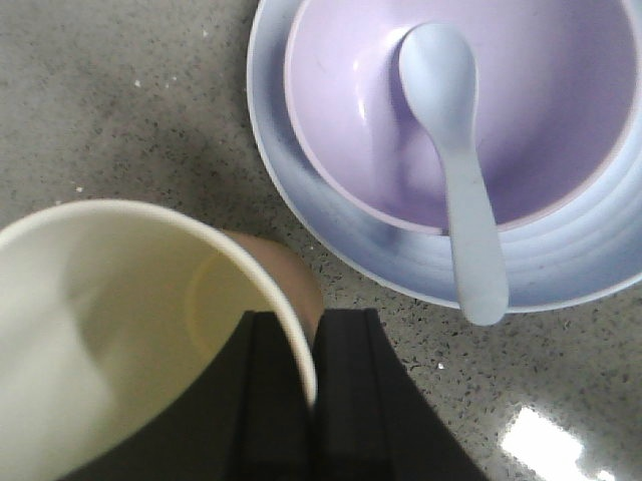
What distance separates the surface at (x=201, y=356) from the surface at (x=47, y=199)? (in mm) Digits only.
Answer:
163
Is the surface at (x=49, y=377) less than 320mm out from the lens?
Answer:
yes
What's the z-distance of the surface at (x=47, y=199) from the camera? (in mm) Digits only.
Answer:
288
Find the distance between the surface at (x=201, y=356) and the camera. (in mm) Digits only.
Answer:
185
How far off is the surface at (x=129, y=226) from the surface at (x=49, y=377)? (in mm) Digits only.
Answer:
61
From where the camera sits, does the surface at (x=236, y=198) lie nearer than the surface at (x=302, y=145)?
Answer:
no
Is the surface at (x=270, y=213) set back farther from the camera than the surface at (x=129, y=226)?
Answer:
yes
